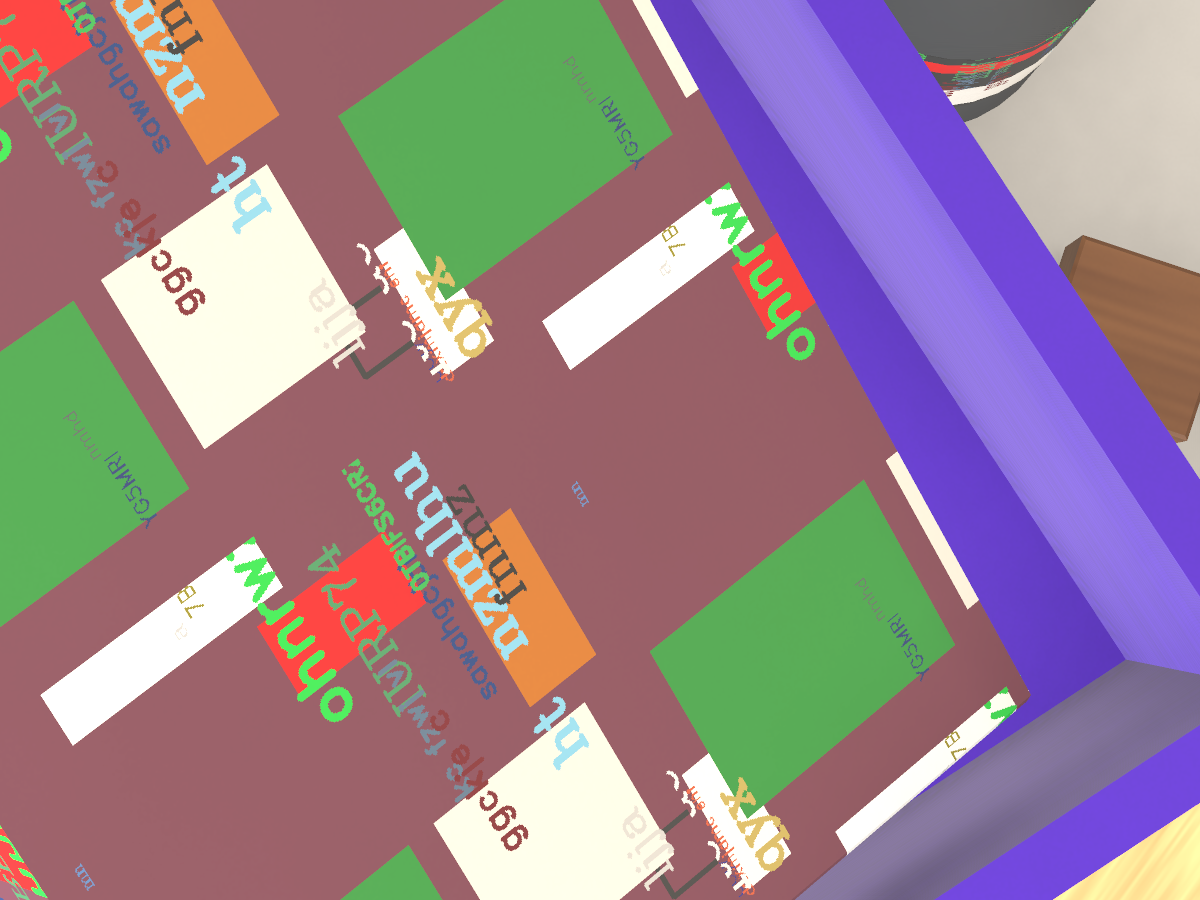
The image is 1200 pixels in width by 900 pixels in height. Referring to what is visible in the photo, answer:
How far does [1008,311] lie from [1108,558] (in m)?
0.096

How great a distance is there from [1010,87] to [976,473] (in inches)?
3.30

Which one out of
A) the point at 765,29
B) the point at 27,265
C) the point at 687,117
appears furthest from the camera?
the point at 765,29

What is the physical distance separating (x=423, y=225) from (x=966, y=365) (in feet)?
0.580

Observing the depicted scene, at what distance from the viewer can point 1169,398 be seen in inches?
30.63

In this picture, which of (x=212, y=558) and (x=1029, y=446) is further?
(x=1029, y=446)

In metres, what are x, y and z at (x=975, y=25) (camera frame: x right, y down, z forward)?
(0.064, -0.073, 0.669)

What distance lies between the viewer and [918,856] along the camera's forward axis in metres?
0.707

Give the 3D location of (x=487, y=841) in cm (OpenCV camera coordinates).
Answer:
(-1.8, 6.2, 61.2)

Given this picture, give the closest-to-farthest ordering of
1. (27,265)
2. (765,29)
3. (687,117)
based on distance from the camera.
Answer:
1. (27,265)
2. (687,117)
3. (765,29)

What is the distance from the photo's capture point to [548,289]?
0.615m

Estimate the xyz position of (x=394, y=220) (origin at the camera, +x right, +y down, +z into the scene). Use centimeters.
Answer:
(-3.2, -3.5, 60.1)

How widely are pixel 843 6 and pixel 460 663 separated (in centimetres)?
12.8

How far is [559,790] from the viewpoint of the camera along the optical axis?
0.619 metres

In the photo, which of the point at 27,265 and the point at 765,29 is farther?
the point at 765,29

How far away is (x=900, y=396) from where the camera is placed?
80.8 cm

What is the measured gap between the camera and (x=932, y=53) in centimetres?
69.4

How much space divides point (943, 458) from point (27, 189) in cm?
28.5

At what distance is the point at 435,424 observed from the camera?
1.988 ft

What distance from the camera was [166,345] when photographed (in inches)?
22.97

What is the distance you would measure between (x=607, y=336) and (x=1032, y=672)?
215 millimetres

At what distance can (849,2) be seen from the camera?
643 millimetres
